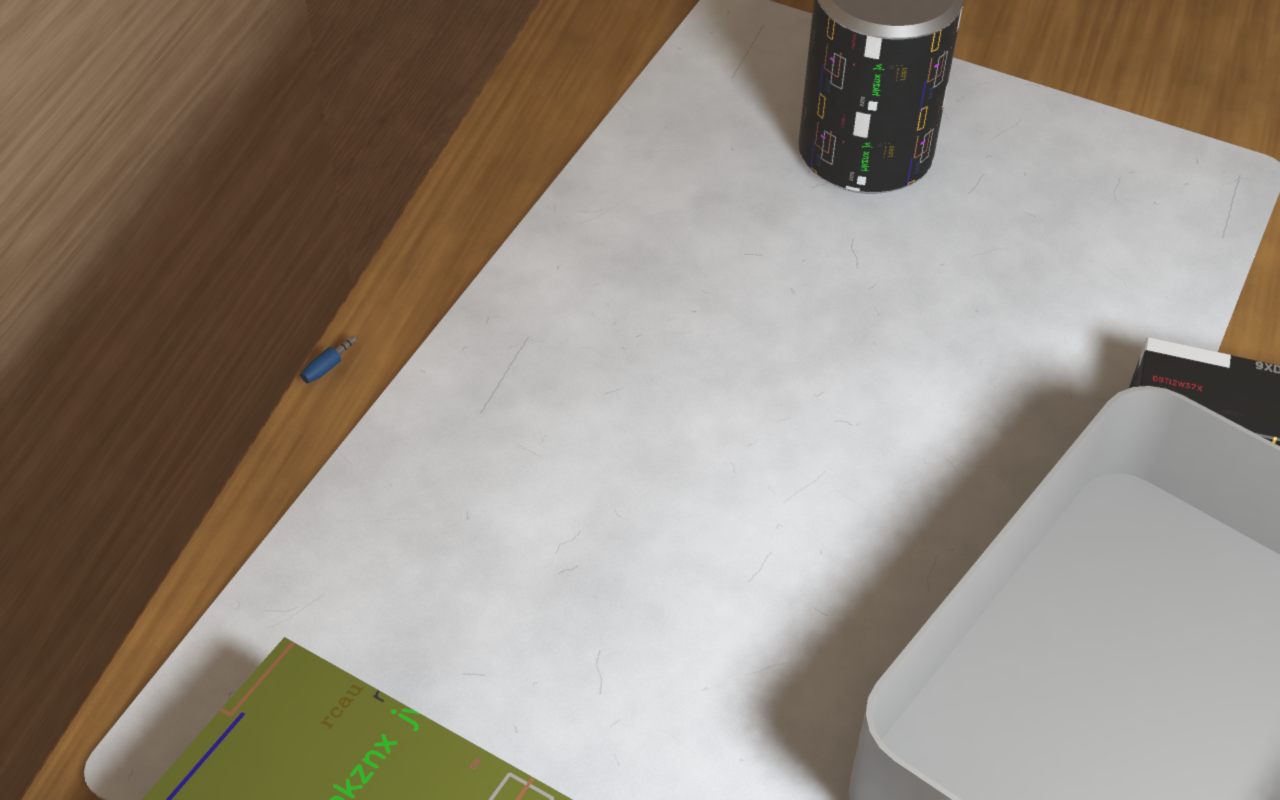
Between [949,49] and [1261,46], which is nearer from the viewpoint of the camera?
[949,49]

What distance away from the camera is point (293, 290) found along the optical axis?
1.515m

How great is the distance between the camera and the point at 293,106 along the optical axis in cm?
141.9

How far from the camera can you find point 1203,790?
686mm

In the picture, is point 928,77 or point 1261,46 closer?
point 928,77

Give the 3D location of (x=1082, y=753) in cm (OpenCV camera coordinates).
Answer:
(18.0, 14.4, 69.6)

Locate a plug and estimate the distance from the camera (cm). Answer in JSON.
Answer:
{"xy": [325, 361], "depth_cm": 82.6}

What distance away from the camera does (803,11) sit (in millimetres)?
1022

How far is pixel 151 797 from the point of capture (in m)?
0.649

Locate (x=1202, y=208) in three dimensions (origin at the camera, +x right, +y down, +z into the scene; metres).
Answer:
(0.300, -0.102, 0.914)

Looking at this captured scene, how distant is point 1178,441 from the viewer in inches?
29.94

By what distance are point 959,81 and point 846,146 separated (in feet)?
0.416

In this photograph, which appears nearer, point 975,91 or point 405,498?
point 405,498

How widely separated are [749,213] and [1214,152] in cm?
26.4

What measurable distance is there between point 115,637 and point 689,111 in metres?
0.698

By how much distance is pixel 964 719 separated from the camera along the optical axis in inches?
27.78

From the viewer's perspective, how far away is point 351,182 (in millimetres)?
2089

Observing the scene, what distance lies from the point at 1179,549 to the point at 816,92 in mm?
297
